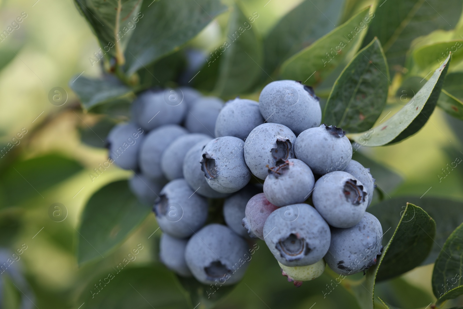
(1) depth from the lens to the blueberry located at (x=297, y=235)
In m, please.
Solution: The blueberry located at (x=297, y=235) lies at roughly 0.101 m from the camera.
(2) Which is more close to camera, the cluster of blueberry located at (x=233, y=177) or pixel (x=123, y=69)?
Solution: Comparing the cluster of blueberry located at (x=233, y=177) and pixel (x=123, y=69), the smaller distance from the camera belongs to the cluster of blueberry located at (x=233, y=177).
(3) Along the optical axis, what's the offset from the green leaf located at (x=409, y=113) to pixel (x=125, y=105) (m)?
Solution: The distance from the camera to pixel (x=125, y=105) minus the distance to the green leaf located at (x=409, y=113) comes out to 0.052 m.
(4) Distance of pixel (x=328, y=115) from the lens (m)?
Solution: The depth of pixel (x=328, y=115) is 0.130 m.
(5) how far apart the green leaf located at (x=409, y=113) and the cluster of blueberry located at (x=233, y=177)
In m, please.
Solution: As the crow flies, the green leaf located at (x=409, y=113) to the cluster of blueberry located at (x=233, y=177) is 0.049 m.
